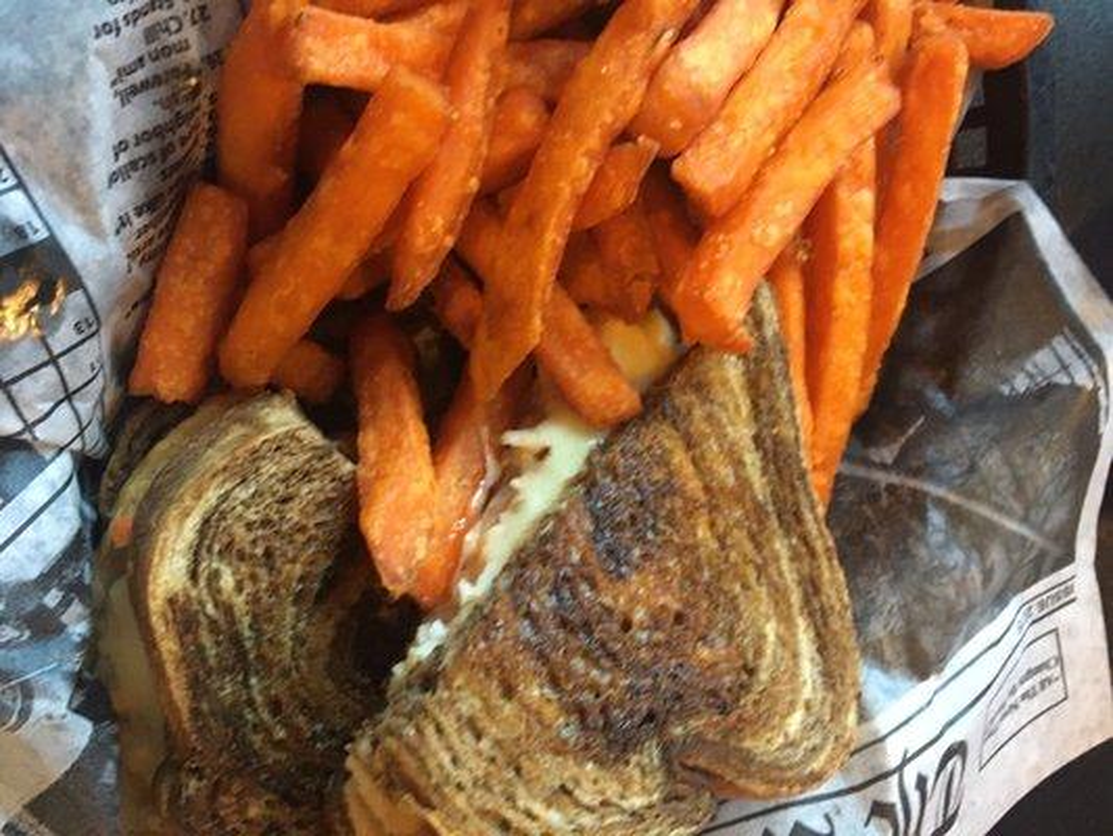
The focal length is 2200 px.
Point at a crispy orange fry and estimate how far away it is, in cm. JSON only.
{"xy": [913, 184], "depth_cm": 47.8}
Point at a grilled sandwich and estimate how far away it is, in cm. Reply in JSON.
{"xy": [535, 642], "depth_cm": 43.8}
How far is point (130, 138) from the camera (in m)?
0.43
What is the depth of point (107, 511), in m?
0.46
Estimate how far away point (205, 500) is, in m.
0.44
